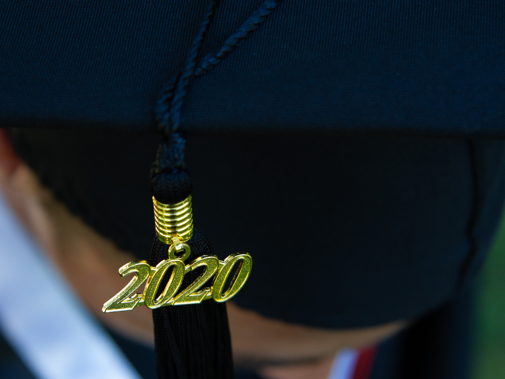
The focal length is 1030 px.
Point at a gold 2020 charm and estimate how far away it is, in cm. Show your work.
Location: (175, 277)
Endpoints: (103, 305), (251, 266)
Apparent size = √((251 - 103)² + (305 - 266)²) = 153 px
Physical size ≈ 3.3 cm
Distance = focal length × physical size / apparent size = 1030 × 3.3 / 153 = 22.2 cm
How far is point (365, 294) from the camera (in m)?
0.271
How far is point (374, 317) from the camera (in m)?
0.277
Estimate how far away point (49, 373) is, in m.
0.345
